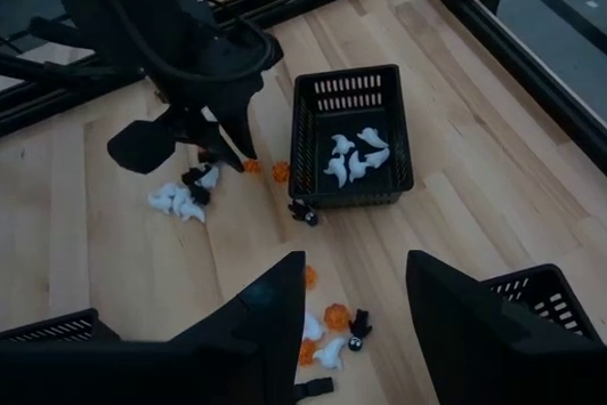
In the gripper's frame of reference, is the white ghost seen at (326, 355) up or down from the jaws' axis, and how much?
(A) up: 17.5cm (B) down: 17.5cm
(B)
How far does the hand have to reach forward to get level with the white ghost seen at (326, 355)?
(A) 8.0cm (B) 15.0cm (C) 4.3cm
(B)
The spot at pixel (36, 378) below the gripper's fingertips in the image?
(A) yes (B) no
(A)
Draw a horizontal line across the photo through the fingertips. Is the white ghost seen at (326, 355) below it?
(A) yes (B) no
(A)
